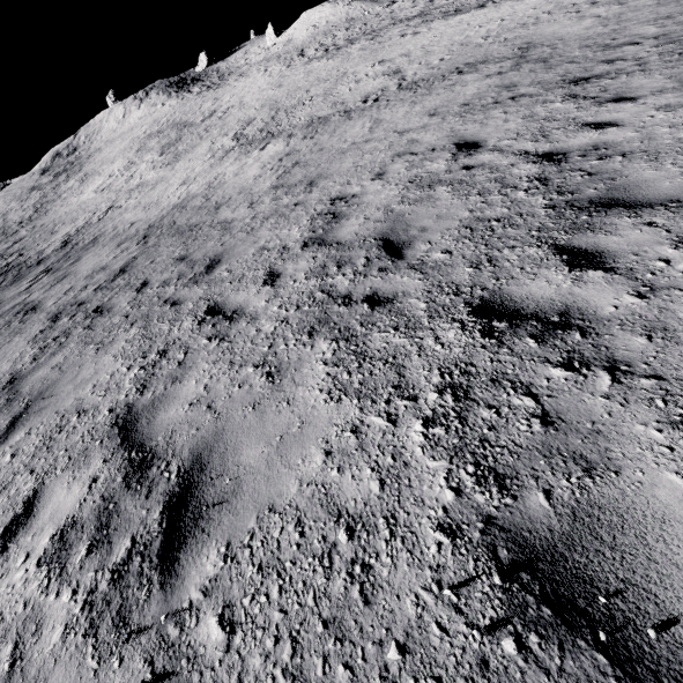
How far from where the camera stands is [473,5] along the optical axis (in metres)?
21.9

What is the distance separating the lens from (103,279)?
10.1 metres

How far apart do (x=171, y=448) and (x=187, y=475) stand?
0.48 meters

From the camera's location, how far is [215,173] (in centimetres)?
1790

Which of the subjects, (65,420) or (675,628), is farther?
(65,420)

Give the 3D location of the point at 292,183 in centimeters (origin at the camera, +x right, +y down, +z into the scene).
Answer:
(-143, -465, 1089)

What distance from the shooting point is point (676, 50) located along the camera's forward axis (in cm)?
739

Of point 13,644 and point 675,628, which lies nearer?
point 675,628

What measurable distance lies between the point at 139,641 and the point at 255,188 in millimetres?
12256

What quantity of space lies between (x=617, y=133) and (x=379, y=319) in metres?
4.97

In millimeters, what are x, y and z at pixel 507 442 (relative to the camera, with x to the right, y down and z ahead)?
(1041, 630, 2330)

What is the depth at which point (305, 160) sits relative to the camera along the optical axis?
502 inches

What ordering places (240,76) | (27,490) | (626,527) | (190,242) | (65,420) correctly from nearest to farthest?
1. (626,527)
2. (27,490)
3. (65,420)
4. (190,242)
5. (240,76)

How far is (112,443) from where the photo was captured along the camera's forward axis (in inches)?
152

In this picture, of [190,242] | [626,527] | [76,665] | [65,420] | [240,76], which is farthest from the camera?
[240,76]

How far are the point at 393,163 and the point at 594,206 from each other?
5.42m

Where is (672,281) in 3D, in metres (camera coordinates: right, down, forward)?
(2.56, -0.46, 2.91)

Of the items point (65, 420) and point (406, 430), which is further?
point (65, 420)

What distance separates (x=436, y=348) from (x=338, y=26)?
165ft

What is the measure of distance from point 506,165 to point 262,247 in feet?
14.9

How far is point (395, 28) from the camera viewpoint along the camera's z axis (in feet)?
88.4

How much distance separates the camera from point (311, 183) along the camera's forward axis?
1009 cm

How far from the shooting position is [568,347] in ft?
9.04
